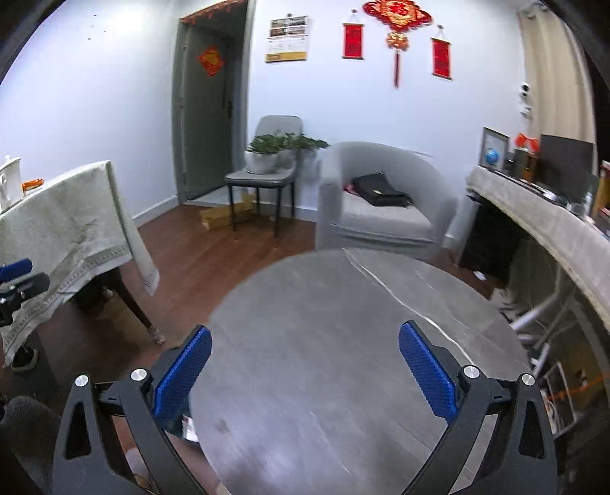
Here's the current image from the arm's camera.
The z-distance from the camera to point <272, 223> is six feet.
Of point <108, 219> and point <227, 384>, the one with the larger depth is point <108, 219>.
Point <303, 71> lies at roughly four feet from the camera.
